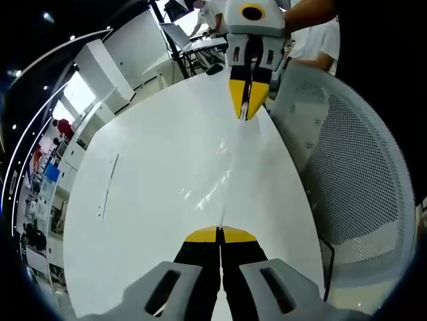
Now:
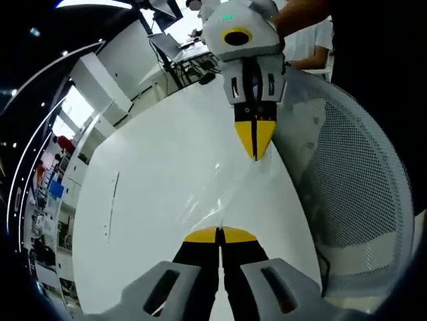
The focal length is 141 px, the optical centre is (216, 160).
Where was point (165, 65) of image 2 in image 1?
[174, 54]
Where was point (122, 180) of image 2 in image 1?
[120, 162]
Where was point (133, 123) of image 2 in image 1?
[135, 108]
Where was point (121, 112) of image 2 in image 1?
[123, 101]
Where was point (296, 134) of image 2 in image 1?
[301, 125]
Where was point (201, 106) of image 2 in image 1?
[207, 95]
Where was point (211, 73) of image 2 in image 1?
[219, 65]
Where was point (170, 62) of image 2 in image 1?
[179, 51]
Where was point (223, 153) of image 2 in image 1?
[227, 139]
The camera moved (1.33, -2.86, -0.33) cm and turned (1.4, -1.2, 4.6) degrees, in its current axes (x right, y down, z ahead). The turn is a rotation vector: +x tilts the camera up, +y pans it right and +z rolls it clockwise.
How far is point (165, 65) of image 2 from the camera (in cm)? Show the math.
Same point in image 1: (174, 54)
Lens distortion: too large to triangulate
Depth: about 72.4 cm
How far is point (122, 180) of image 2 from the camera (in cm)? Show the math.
Same point in image 1: (120, 162)
Lens distortion: too large to triangulate
Depth: about 46.4 cm
